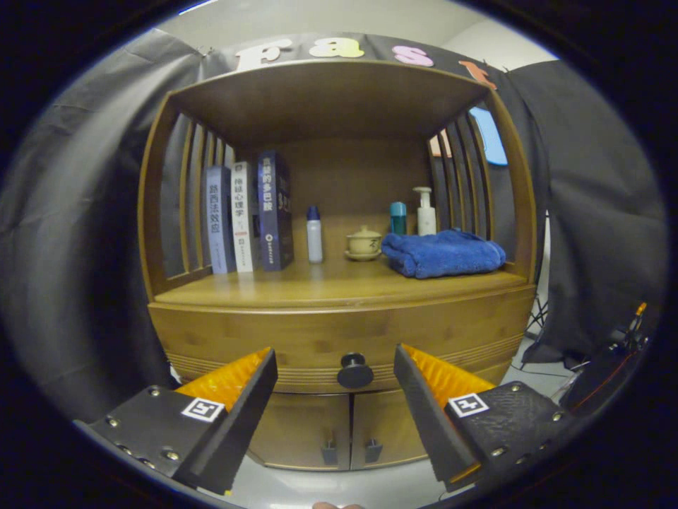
### What distance separates the small white bottle at (313,235) from the bamboo cabinet at (218,332)?
A: 19.2 inches
B: 12.6 inches
B

### What is the distance between the camera and the bamboo cabinet at (218,332)?
A: 4.6 inches
B: 8.8 inches
B

### Which of the small white bottle at (313,235) and the countertop at (331,286) is the camera farther from?
A: the small white bottle
B: the countertop
A

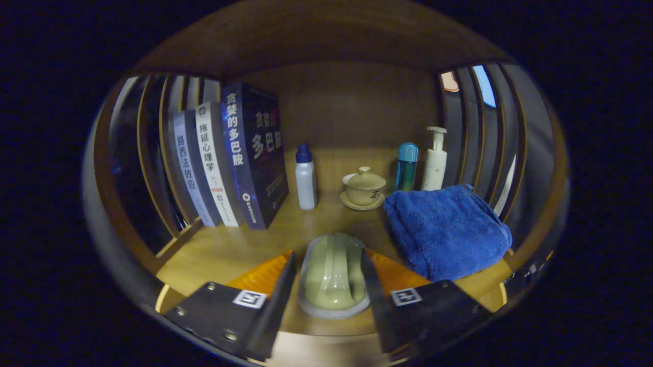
### What distance separates the surface at (288,203) from the folded blue towel at (444,229)?
A: 11.7 inches
B: 6.6 inches
C: 3.7 inches
D: 2.1 inches
A

### What is the distance between the camera and the saucer at (359,208)?
A: 11.9 inches
B: 5.8 inches
A

### Which of the white pump bottle at (435,160) and the wooden countertop at (229,245) is the camera farther from?
A: the white pump bottle
B: the wooden countertop
A

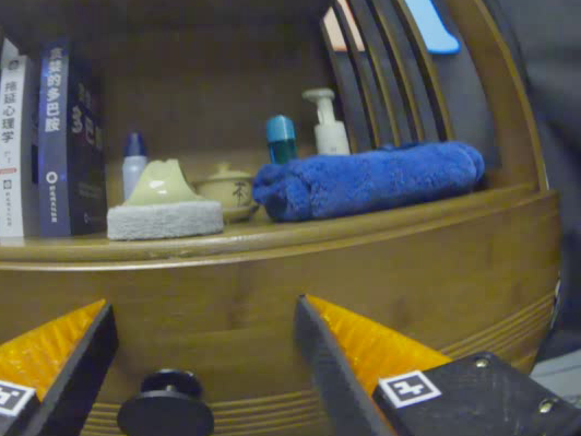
### What distance separates the round dark knob at (166,410) from the sponge at (164,210)?
A: 8.8 inches
B: 4.8 inches
B

### What is the distance between the camera and the small lidded pot at (227,188)?
A: 16.1 inches
B: 35.3 inches
C: 7.3 inches
A

### Which of the sponge at (164,210) and the folded blue towel at (366,180) is the camera farther from?
A: the sponge
B: the folded blue towel
B

